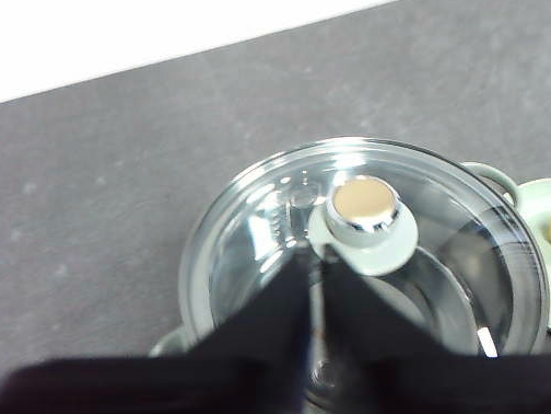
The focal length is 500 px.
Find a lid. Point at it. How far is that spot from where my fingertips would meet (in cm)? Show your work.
Where the fingertips would meet: at (316, 259), depth ≈ 13.3 cm
Lid: at (462, 236), depth ≈ 37.6 cm
Ahead = object depth − fingertip depth = 37.6 − 13.3 = 24.3 cm
Right of the fingertips ≈ 11.1 cm
Down from the fingertips ≈ 3.1 cm
Straight-line distance = √(ahead² + right² + down²) = √(24.3² + 11.1² + 3.1²) = 26.9 cm
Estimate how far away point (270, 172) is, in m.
0.404
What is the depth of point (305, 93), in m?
0.712
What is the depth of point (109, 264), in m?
0.505
